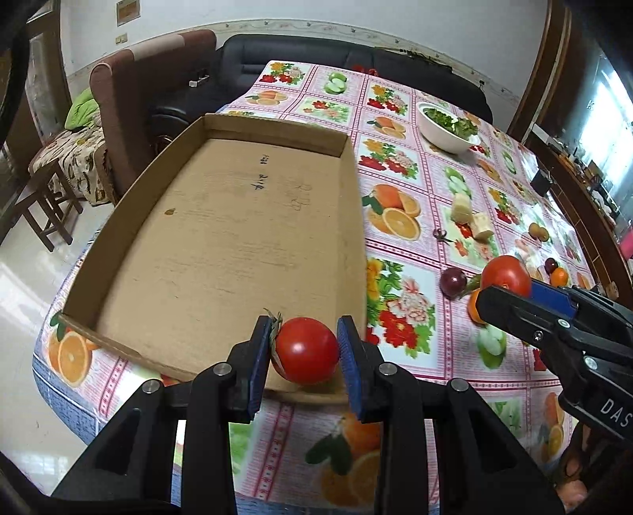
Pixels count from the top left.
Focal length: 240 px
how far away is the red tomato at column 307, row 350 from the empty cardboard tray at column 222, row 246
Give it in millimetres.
About 132 millimetres
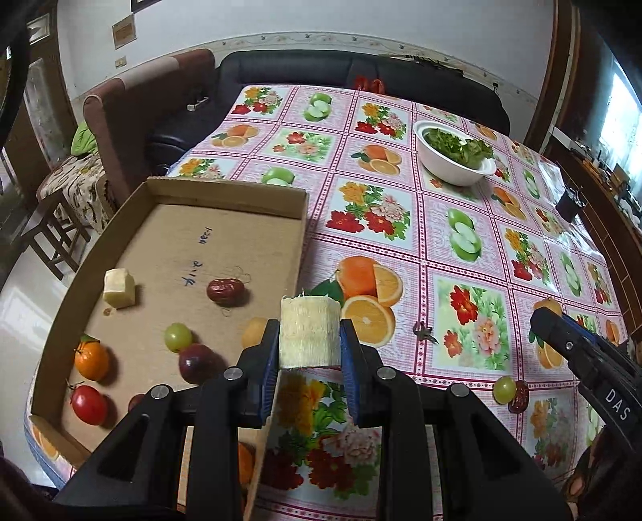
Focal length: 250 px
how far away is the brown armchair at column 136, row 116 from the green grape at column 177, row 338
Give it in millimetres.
About 1303 millimetres
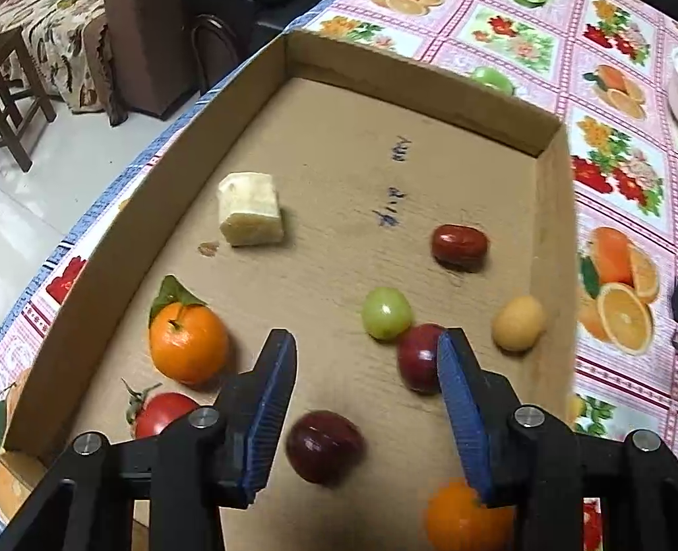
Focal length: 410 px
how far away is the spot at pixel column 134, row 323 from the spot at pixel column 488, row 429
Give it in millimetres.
About 166 millimetres
